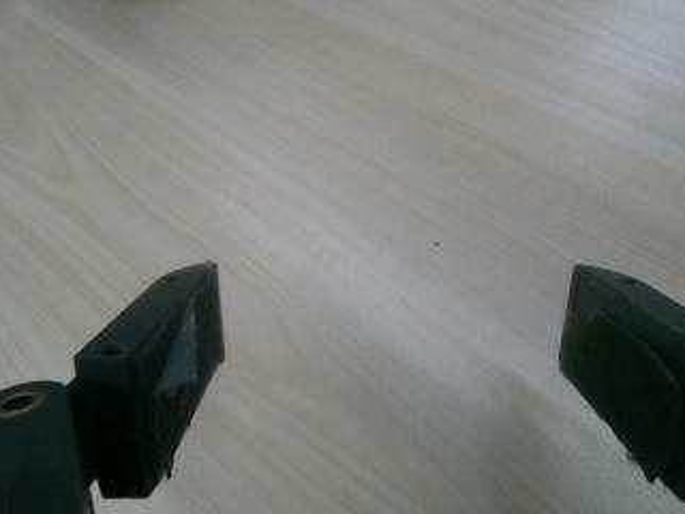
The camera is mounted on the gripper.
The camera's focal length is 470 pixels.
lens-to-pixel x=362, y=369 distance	5.4 inches
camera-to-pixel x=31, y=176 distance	7.6 inches
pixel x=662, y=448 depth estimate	2.8 inches
